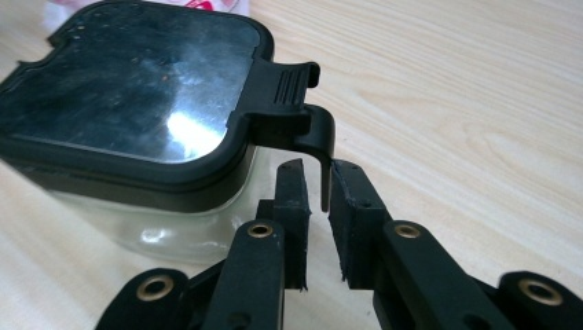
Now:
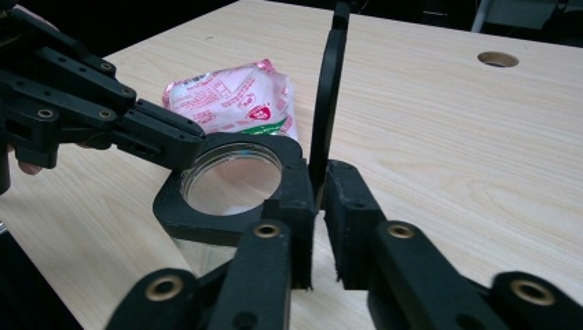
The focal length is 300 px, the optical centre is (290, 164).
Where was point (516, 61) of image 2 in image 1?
out of view
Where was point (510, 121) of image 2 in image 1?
[513, 52]
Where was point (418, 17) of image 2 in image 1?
out of view
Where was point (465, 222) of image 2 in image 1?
[459, 174]
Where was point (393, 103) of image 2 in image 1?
[378, 19]
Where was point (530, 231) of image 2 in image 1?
[530, 187]
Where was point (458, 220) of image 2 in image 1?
[451, 172]
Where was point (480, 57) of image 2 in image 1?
out of view
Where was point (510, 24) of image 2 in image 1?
out of view
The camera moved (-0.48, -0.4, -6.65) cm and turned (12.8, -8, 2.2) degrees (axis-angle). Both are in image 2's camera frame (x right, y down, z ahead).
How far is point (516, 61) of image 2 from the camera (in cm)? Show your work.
In image 1: out of view, so can't triangulate
Depth ≈ 40.5 cm
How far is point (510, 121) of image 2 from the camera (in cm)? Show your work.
In image 1: (513, 52)
Lens distortion: small
With the camera's turn undone = (513, 52) rotated by (-12.8, 8, -2.2) degrees = (565, 105)
Parallax in x = 565 - 510 = 55 px
Pixels from centre = 565 - 290 = 275 px
Depth = (focal length * move right - pixels from centre * move ahead) / parallax = (300 * (-0.48) - 275 * (-6.65)) / 55 = (-144 - (-1828.75)) / 55 = 1684.75 / 55 = 30.6 cm
